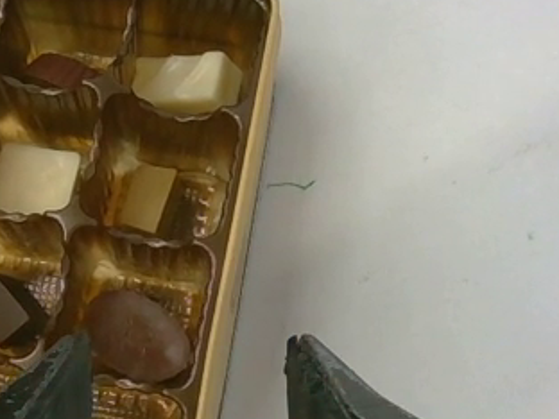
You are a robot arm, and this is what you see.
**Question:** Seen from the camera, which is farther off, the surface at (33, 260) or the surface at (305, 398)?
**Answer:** The surface at (33, 260)

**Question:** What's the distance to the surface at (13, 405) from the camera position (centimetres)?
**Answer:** 10 cm

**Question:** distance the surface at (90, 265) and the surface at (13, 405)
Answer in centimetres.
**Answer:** 14 cm

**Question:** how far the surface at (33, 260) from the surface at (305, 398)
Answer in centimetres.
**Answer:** 15 cm

